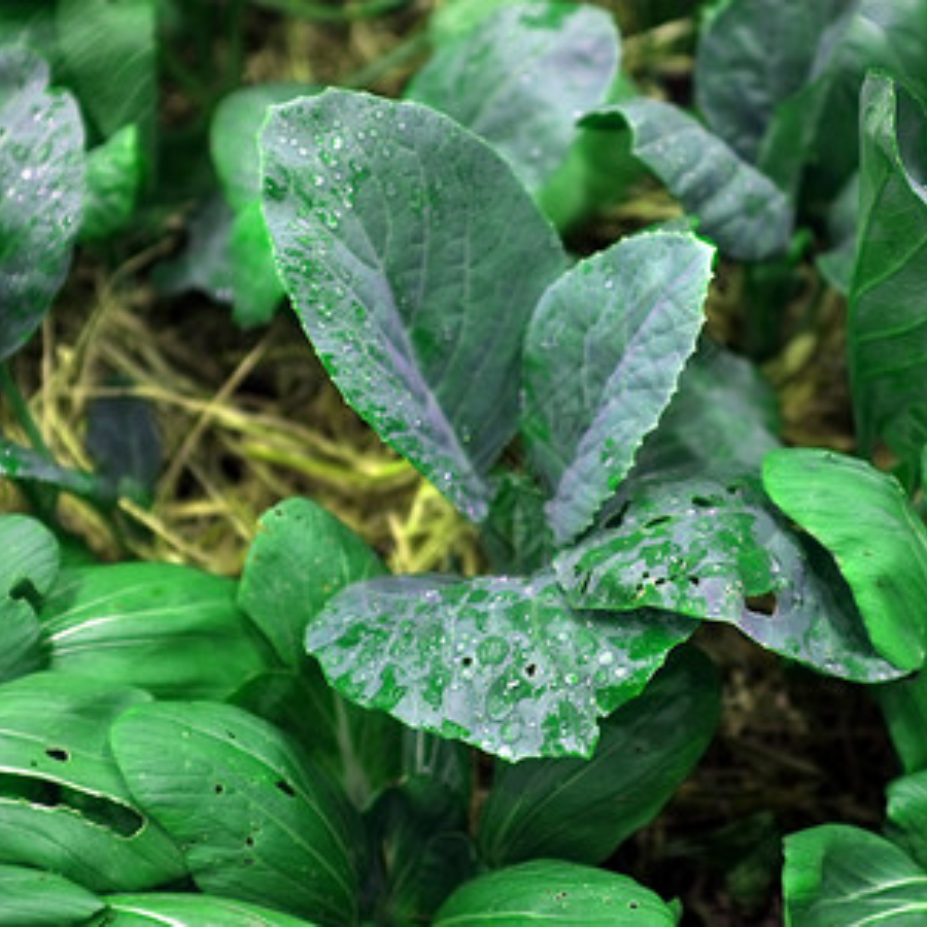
(1) How wide is the leafy green vegetable seen at <409, 273> from the gripper's point of view?
Solution: about 8.1 centimetres
